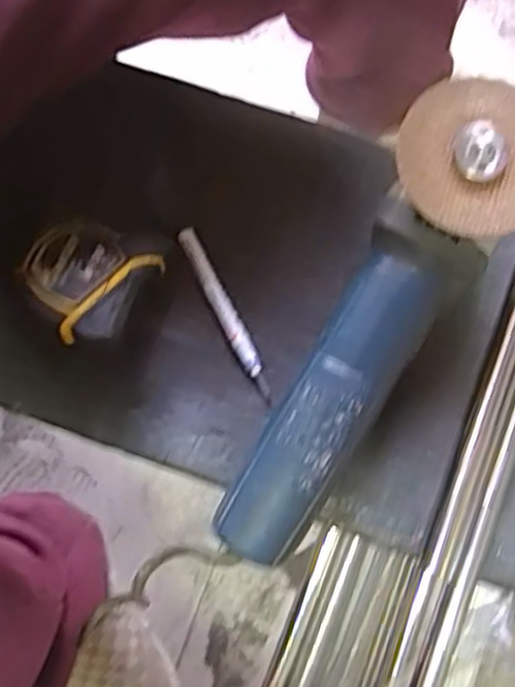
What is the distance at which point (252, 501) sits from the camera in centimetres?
42.1

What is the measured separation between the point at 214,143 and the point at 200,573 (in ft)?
1.70

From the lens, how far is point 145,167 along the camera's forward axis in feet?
1.67

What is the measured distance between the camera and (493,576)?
46.4 cm

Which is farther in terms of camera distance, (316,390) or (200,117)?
(200,117)

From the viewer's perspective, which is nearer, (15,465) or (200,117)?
(200,117)

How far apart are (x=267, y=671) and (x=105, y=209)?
569mm

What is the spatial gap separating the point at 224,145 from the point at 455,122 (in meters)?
0.16

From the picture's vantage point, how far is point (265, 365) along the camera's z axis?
1.607 ft

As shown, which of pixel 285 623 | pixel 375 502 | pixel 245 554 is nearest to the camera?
pixel 245 554

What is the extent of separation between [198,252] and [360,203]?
0.11 metres

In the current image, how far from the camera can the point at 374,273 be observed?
434 mm

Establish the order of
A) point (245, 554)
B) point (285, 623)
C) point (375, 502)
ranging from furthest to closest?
point (285, 623) → point (375, 502) → point (245, 554)

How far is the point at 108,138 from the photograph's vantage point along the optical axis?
1.659 ft

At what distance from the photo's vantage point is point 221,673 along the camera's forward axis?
857 mm

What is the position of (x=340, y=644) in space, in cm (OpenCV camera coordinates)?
(9.0, 32.4, 83.8)

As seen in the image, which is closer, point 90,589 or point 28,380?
point 28,380

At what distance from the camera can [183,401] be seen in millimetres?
496

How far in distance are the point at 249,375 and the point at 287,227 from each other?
0.331 feet

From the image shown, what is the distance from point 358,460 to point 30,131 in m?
0.29

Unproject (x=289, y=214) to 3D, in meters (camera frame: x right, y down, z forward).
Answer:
(0.021, -0.085, 0.505)

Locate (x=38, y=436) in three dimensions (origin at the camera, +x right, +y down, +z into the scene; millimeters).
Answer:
(-245, 105, 917)

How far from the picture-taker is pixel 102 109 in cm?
50.4
